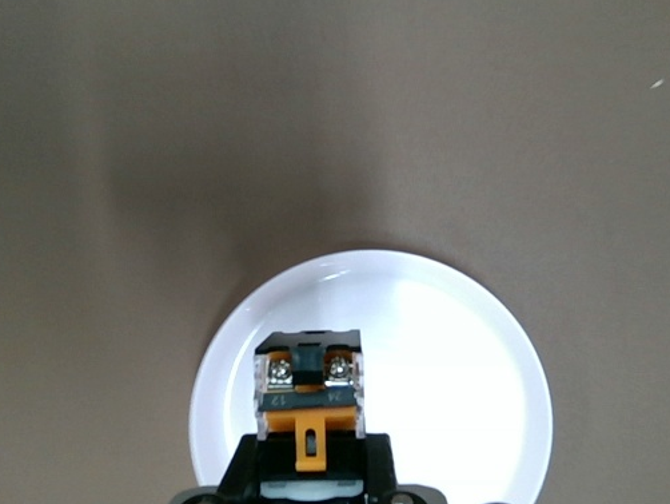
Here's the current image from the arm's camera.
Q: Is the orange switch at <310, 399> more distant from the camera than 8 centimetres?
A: yep
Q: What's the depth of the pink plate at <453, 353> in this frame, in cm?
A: 26.1 centimetres
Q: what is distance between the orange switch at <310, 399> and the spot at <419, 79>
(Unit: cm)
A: 19.1 centimetres
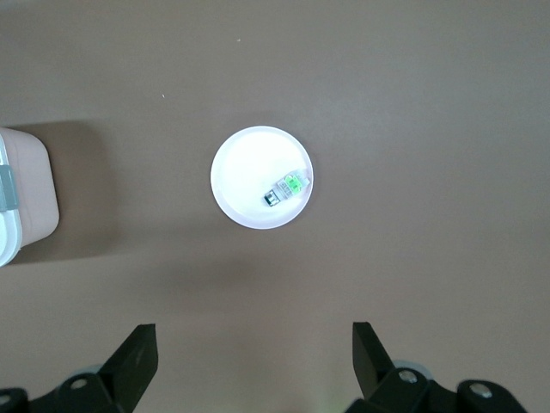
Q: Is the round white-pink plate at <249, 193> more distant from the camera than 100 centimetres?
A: nope
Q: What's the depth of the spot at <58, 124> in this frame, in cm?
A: 60.6 centimetres
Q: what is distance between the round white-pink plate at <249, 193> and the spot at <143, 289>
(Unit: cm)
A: 28.2 centimetres
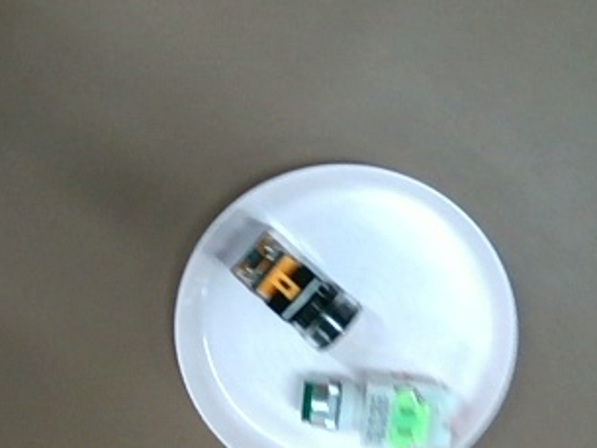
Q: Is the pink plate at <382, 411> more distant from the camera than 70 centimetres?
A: nope
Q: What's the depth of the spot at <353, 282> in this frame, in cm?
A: 41.9 centimetres
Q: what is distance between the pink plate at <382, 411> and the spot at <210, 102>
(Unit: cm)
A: 19.2 centimetres
